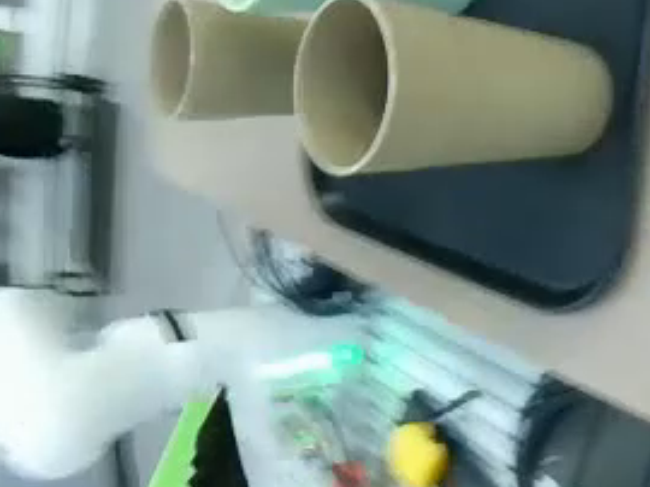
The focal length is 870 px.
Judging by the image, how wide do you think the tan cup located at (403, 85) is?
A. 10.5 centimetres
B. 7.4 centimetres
B.
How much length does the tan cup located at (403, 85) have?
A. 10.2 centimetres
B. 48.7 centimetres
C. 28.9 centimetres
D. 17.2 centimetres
D.
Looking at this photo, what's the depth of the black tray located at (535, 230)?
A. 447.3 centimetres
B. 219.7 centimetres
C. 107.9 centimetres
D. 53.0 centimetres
D.
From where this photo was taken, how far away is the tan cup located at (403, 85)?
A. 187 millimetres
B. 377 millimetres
B.
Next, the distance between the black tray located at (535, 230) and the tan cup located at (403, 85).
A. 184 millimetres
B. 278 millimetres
A.
